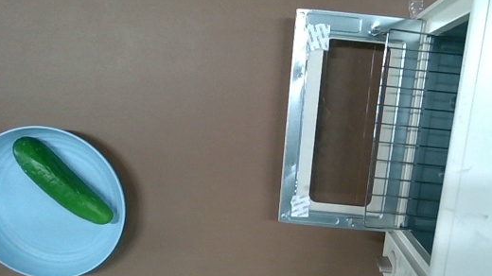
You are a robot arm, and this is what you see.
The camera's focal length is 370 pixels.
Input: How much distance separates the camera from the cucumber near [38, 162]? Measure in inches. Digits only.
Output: 19.3
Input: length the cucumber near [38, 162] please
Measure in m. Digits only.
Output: 0.161
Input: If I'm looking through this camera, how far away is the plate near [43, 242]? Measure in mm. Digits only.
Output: 542
